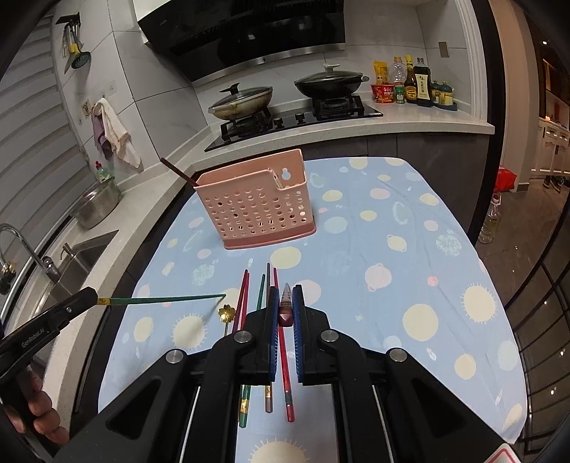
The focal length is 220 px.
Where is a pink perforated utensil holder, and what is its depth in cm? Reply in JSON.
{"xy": [256, 201], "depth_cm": 35.8}
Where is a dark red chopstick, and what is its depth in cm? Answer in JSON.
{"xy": [289, 409], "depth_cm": 19.7}
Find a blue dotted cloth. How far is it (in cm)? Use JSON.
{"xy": [392, 269], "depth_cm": 30.9}
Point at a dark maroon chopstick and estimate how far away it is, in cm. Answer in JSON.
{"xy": [169, 164], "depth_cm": 30.2}
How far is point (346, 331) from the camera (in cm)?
25.9
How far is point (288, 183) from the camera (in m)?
0.402
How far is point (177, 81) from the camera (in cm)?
87.0
